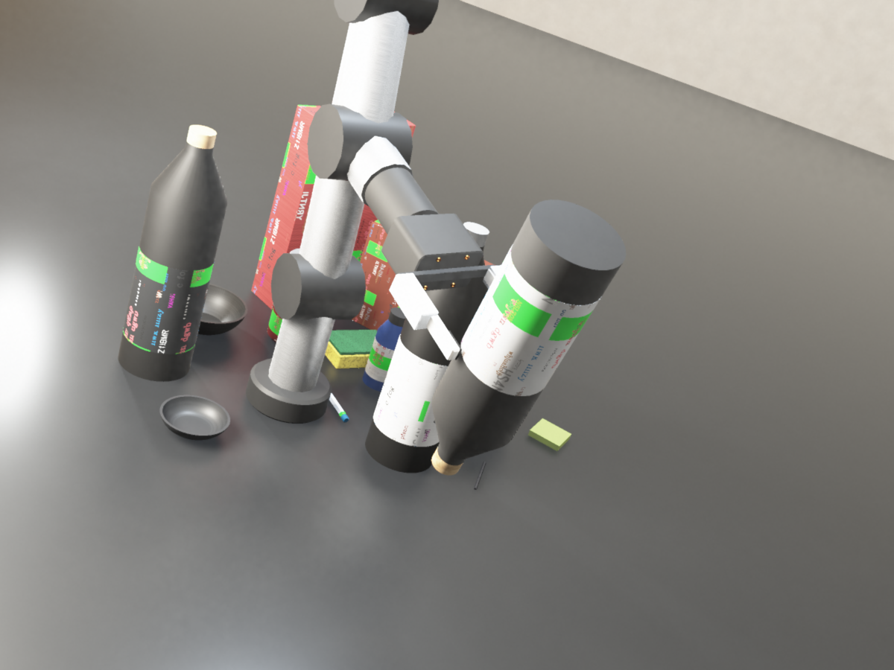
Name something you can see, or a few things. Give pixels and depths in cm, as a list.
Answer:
- sponge (350, 348): 144.0 cm
- tile (550, 435): 144.0 cm

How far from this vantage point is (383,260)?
1523 millimetres

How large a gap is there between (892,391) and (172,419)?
1415mm

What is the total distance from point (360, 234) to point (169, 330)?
40.3 cm

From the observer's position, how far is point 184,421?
1216 millimetres

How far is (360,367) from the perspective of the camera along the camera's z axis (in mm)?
1457

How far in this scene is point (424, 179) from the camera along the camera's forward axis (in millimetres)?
2259

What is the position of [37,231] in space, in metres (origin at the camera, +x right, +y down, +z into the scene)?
(-0.594, -0.151, 1.520)

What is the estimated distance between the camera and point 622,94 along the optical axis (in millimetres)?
3755

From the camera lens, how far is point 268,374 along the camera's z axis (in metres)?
1.302

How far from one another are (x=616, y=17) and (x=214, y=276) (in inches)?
127.21

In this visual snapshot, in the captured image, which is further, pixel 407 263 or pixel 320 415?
pixel 320 415

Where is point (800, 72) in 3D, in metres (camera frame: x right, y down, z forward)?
(1.440, -1.070, 4.267)

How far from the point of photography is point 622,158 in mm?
2950

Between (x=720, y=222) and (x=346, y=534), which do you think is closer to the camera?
(x=346, y=534)

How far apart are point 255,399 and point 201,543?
26.5cm

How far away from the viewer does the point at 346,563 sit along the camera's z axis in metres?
1.092
